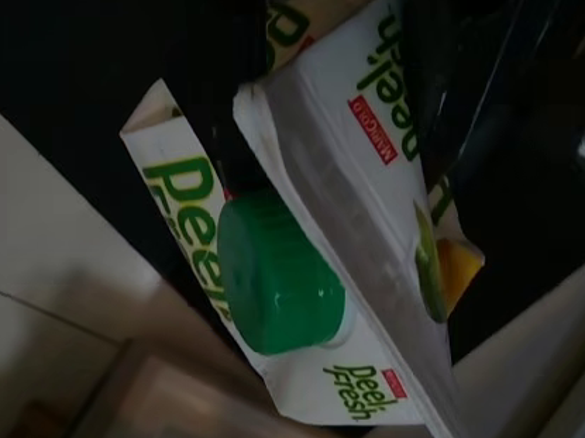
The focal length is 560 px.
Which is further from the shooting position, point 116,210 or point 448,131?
point 116,210

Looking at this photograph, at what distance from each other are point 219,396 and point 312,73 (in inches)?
25.50

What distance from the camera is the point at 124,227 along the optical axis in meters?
0.690

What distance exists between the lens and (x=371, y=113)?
0.253 ft

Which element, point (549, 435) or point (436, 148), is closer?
point (436, 148)

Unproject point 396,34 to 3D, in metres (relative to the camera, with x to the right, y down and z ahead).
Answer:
(0.015, -0.026, 0.084)

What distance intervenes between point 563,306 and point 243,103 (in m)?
0.768

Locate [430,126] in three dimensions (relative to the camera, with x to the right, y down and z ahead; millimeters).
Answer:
(19, -12, 78)

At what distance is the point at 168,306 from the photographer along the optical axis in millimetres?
712

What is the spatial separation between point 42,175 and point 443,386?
0.685 metres

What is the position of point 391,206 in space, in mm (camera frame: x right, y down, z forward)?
(13, -2, 75)

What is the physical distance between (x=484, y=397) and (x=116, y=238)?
1.753ft

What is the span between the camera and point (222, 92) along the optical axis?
73 millimetres

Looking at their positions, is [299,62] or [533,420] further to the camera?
[533,420]

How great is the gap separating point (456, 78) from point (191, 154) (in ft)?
0.159

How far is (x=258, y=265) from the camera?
0.075m

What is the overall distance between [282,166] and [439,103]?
0.025 metres

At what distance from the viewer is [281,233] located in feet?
0.250

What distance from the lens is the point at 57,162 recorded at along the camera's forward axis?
671mm

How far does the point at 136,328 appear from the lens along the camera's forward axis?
0.715 m

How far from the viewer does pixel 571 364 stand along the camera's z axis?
743 mm
